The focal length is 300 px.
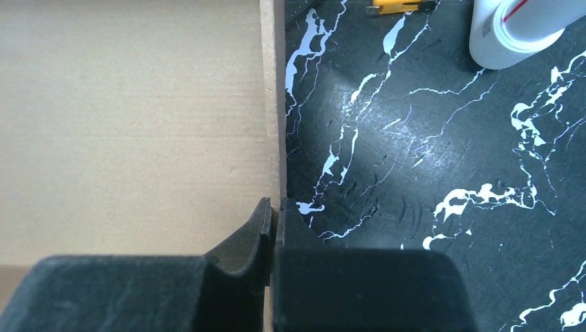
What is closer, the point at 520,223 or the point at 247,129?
the point at 247,129

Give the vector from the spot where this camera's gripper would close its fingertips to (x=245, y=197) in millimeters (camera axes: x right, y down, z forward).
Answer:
(-23, 1, 45)

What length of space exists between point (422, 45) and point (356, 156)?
9.0cm

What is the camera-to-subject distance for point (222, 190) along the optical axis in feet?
0.64

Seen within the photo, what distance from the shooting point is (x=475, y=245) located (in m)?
0.21

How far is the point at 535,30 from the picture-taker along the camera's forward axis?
0.14 metres

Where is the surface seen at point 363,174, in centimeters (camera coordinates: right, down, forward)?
(5.2, 0.4, 22.3)

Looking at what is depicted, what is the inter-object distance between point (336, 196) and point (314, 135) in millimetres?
49

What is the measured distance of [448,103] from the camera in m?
0.21

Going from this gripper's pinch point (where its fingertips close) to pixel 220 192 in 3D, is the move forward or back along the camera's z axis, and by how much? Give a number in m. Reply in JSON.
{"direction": "forward", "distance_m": 0.048}

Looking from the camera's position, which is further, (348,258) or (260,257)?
(260,257)

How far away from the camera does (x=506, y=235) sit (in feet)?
0.67

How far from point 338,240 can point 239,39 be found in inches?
6.14

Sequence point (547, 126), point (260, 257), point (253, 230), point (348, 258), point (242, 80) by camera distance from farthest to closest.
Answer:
1. point (547, 126)
2. point (242, 80)
3. point (253, 230)
4. point (260, 257)
5. point (348, 258)

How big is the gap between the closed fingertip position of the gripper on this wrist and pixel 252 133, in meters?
0.05

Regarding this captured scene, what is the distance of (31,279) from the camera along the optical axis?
0.03 m

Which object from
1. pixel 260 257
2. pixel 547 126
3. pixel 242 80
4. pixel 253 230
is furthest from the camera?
pixel 547 126

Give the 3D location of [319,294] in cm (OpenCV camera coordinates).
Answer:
(0.3, 1.3, 3.1)

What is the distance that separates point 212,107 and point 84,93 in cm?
8.7

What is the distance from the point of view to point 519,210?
7.97 inches

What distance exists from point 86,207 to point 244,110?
0.14 m

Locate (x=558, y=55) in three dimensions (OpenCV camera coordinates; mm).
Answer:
(171, -73, 191)

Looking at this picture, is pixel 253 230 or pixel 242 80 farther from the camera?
pixel 242 80

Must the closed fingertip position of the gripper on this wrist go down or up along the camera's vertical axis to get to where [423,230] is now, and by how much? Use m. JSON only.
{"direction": "down", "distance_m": 0.027}

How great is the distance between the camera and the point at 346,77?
0.22m

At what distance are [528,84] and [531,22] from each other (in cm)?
7.5

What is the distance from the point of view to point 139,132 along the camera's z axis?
194 mm
